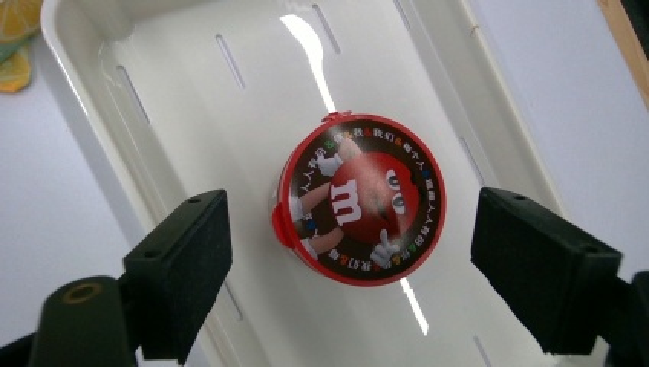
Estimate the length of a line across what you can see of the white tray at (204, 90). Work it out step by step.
Physical span ≈ 22.5 cm
Edge pixels: (121, 183), (548, 183)
Span in pixels = 548 − 121 = 427 px
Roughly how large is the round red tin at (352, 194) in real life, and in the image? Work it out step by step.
Physical span ≈ 6.4 cm
Edge pixels: (287, 162), (439, 238)
Span in pixels = √((439 − 287)² + (238 − 162)²) = 170 px
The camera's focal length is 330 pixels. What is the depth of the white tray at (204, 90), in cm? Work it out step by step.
Depth = focal length × physical span ÷ span in pixels = 330 × 22.5 ÷ 427 = 17.4 cm
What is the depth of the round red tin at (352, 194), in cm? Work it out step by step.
Depth = focal length × physical span ÷ span in pixels = 330 × 6.4 ÷ 170 = 12.4 cm
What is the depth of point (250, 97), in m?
0.193
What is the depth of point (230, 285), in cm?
18.0
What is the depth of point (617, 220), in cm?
25.7
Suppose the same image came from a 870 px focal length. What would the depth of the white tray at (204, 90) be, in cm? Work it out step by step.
Depth = focal length × physical span ÷ span in pixels = 870 × 22.5 ÷ 427 = 45.8 cm
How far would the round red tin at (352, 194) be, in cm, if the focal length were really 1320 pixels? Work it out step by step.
Depth = focal length × physical span ÷ span in pixels = 1320 × 6.4 ÷ 170 = 49.7 cm
